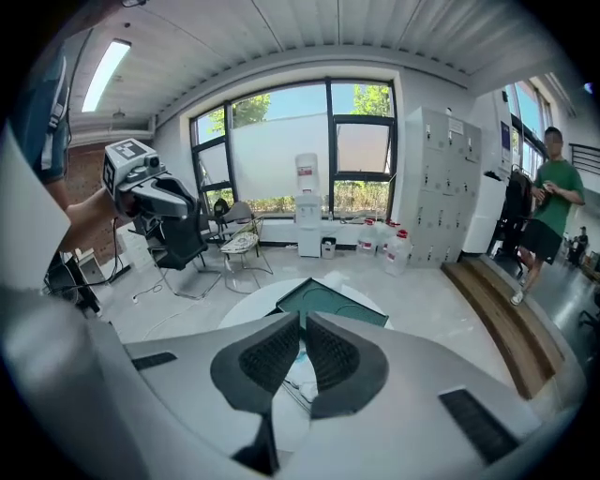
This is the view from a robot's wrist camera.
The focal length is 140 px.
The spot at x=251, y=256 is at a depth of 221.8cm.
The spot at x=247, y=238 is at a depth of 155.9cm.
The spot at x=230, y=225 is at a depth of 240.8cm.
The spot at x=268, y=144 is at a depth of 211.1cm.
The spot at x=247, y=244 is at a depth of 144.6cm.
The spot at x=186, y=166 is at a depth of 224.7cm.
